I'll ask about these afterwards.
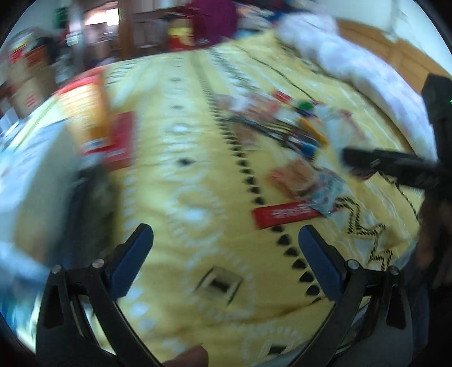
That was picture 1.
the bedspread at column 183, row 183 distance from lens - 25.1 cm
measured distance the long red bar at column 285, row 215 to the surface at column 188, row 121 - 27.4 cm
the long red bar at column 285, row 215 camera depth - 22.4 cm
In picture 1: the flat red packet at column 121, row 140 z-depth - 28.8 cm
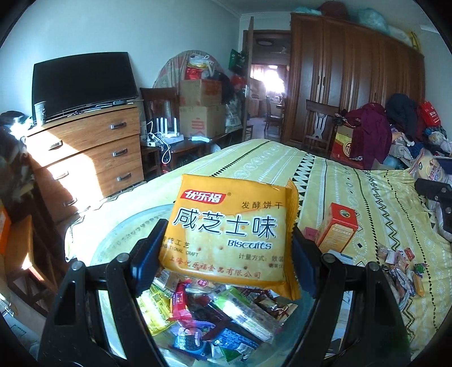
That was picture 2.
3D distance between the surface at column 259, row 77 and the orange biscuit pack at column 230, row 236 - 474.8 cm
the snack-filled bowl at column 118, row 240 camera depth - 24.9 cm
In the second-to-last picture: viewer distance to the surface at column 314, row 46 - 60.1 cm
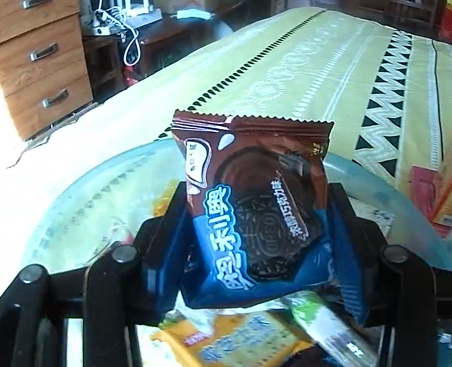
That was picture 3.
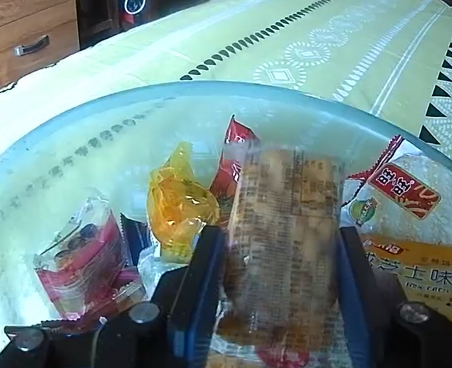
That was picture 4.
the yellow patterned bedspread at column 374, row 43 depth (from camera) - 65.8 cm
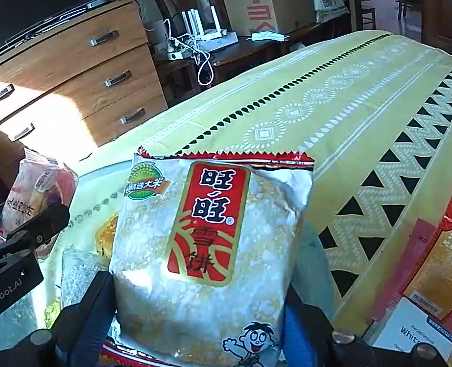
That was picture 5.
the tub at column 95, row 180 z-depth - 35.9 cm
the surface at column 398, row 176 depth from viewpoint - 44.3 cm
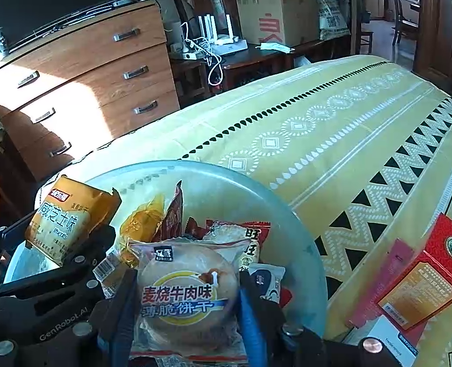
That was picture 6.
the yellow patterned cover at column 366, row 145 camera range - 56.4 cm
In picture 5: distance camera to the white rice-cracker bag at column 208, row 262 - 9.7 cm
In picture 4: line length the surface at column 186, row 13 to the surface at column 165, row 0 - 67.3 cm
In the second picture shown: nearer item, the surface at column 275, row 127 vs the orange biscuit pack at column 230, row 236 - The orange biscuit pack at column 230, row 236
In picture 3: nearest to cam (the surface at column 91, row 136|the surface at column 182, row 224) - The surface at column 182, row 224
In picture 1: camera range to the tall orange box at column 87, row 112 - 19.7 cm
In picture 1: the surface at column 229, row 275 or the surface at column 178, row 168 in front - The surface at column 229, row 275
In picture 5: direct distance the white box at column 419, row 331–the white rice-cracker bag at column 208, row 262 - 17.5 cm
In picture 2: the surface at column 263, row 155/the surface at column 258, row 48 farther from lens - The surface at column 258, row 48
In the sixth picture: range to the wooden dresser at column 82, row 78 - 92.4 cm
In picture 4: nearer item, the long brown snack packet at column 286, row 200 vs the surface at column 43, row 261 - The long brown snack packet at column 286, row 200
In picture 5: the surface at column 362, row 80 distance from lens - 69.3 cm
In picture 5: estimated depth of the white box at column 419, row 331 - 16.1 cm
